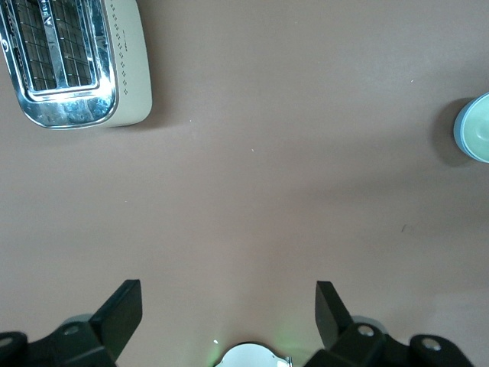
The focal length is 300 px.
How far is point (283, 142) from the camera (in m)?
0.608
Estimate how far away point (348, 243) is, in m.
0.657
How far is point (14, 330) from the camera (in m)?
0.726
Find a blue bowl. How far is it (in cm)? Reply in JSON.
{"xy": [471, 130], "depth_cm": 56.3}
